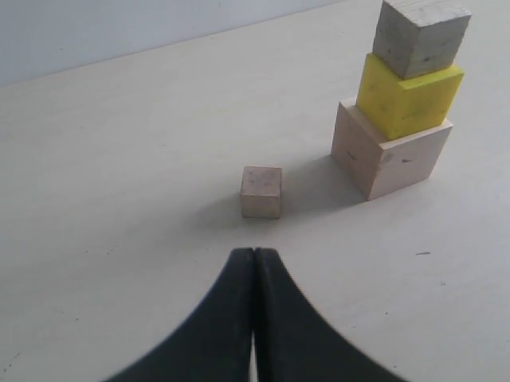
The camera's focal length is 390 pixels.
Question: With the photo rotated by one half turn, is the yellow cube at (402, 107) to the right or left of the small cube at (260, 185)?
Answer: Left

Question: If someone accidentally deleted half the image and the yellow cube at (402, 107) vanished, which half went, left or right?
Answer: Right

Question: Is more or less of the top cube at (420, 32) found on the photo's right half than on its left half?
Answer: More

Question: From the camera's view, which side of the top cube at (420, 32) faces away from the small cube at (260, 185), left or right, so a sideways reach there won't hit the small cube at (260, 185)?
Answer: Right

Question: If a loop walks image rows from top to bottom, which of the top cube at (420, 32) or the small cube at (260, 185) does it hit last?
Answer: The small cube

